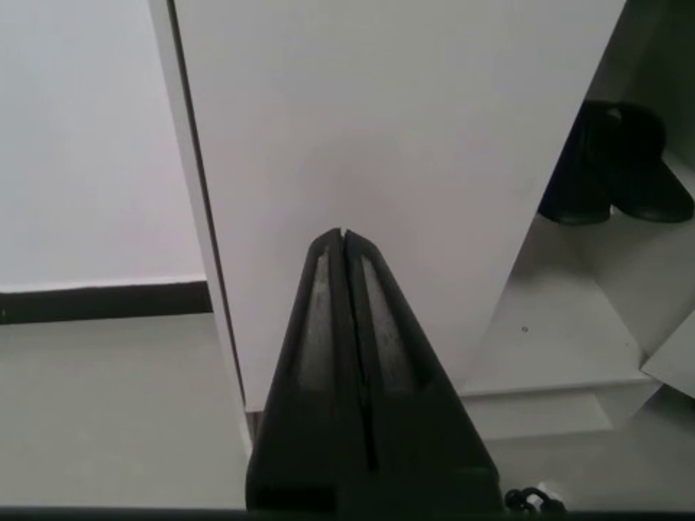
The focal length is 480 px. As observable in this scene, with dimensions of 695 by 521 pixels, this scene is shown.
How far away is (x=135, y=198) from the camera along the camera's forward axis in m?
0.551

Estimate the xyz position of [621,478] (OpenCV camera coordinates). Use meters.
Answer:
(0.326, 0.261, 0.588)

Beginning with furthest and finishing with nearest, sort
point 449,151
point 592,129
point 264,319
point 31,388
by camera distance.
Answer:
1. point 31,388
2. point 592,129
3. point 264,319
4. point 449,151

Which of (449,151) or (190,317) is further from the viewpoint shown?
(190,317)

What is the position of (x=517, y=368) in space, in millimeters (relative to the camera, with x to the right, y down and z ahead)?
(184, 118, 532)

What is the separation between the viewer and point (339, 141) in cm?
25.8

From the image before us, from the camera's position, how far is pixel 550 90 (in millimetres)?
264

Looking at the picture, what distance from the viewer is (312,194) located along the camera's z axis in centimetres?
27.9

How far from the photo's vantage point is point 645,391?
1.815ft

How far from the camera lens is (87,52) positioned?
43.2cm

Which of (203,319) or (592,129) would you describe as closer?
(592,129)

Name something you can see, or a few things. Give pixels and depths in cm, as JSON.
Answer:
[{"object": "black slippers", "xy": [617, 167], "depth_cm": 44.9}]

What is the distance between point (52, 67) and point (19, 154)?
0.117 metres

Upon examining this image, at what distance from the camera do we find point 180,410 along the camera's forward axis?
59.1 cm

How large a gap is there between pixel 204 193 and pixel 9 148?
0.377m

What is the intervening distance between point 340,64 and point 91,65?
13.34 inches

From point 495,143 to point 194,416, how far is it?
493 mm

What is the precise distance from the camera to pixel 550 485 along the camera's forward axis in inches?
22.58
